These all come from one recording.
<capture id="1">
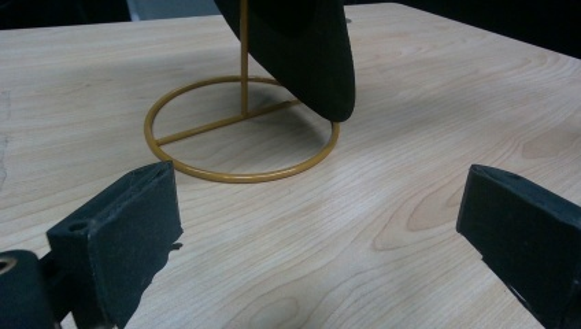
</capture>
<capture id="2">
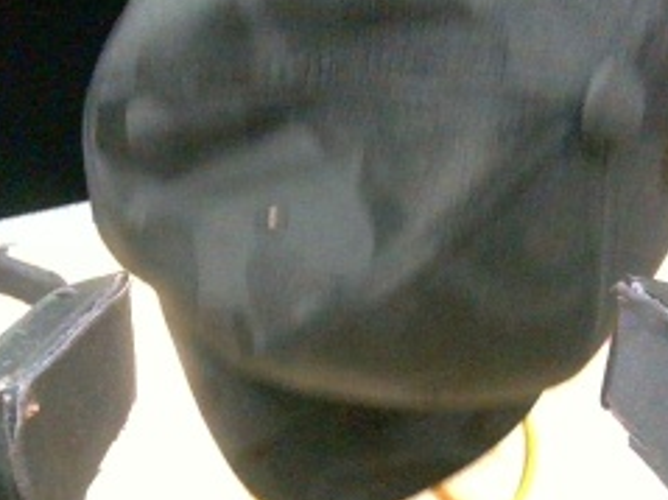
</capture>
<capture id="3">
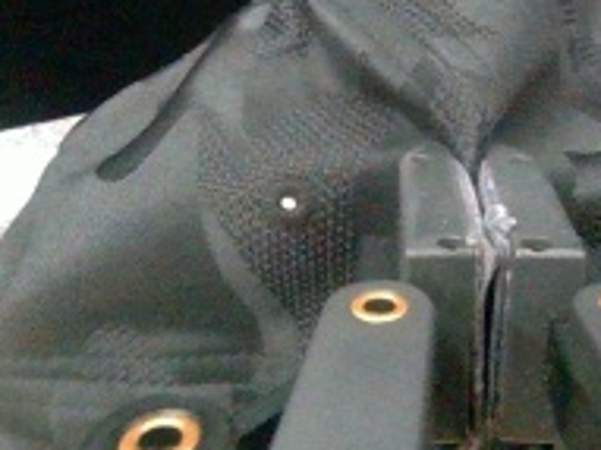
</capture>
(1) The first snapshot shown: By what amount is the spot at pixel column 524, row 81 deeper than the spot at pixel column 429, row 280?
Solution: 22.5 cm
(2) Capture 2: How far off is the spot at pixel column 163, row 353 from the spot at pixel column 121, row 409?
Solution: 28.3 cm
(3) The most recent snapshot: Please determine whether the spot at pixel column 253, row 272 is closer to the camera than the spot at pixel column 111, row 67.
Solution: yes
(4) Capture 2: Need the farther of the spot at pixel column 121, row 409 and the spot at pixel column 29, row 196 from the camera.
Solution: the spot at pixel column 29, row 196
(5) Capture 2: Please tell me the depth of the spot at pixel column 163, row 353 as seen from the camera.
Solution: 36.0 cm
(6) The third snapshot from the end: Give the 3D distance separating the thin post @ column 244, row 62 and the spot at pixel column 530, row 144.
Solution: 25.7 cm
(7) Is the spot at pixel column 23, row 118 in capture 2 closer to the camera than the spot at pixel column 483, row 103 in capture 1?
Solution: no
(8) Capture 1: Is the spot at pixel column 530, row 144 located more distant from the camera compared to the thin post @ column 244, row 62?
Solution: yes
